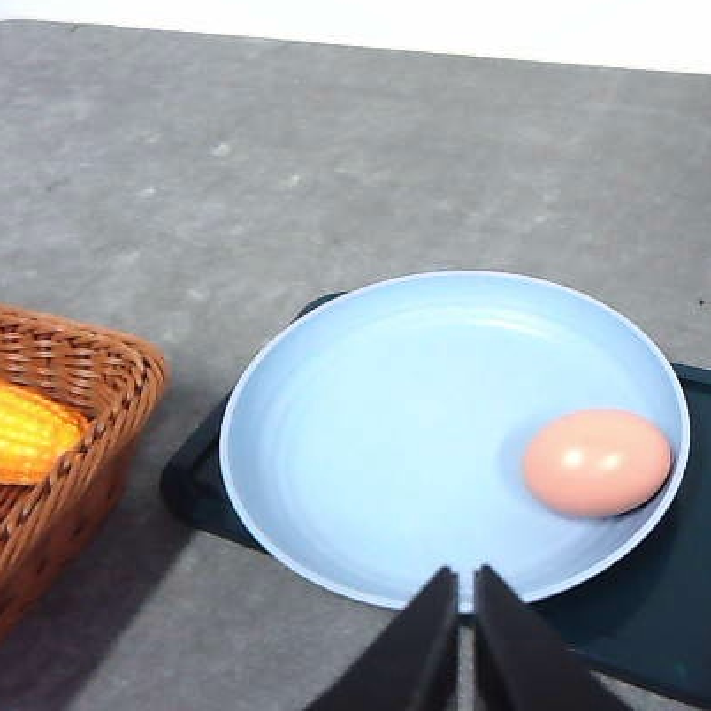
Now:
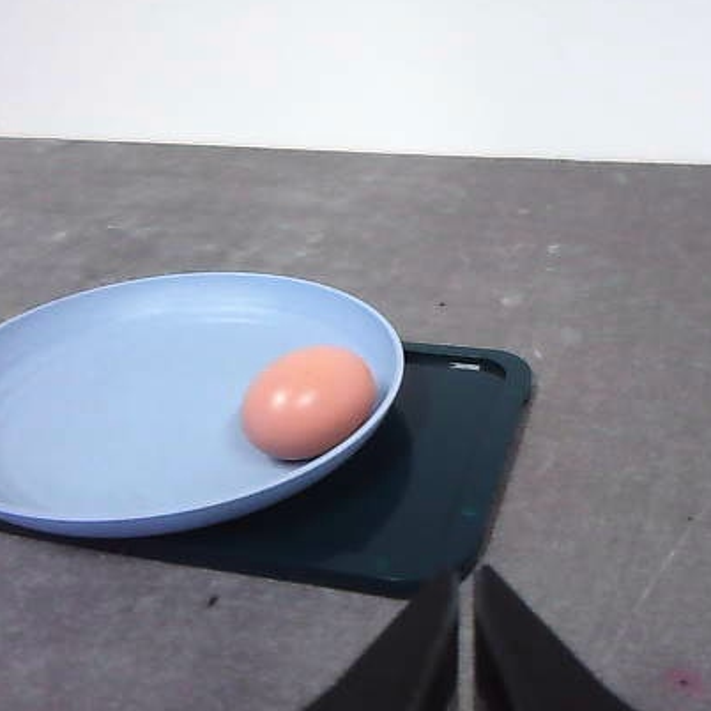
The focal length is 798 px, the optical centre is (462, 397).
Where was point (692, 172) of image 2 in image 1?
out of view
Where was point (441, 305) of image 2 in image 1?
[700, 303]
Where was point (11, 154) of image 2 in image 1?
[227, 61]
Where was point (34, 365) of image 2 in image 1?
[309, 374]
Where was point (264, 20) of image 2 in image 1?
out of view
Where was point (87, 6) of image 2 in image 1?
out of view
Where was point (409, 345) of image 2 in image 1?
[675, 367]
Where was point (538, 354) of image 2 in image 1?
out of view
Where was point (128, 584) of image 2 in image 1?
hidden
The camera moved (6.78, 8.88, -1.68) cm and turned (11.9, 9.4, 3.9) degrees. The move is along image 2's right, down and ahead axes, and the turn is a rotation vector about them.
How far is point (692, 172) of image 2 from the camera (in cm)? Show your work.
In image 1: out of view, so can't triangulate
Estimated depth ≈ 65.9 cm
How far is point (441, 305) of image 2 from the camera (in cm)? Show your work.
In image 1: (700, 303)
Lens distortion: small
Corrected for the turn = (700, 303) rotated by (-11.9, -9.4, -3.9) degrees = (561, 459)
Parallax in y = 459 - 305 = 154 px
Pixels from centre = 459 - 397 = 62 px
Depth = (focal length × move down - pixels from centre × move ahead) / parallax = (798 × 8.88 - 62 × (-1.68)) / 154 = (7086.24 - (-104.16)) / 154 = 7190.4 / 154 = 46.7 cm
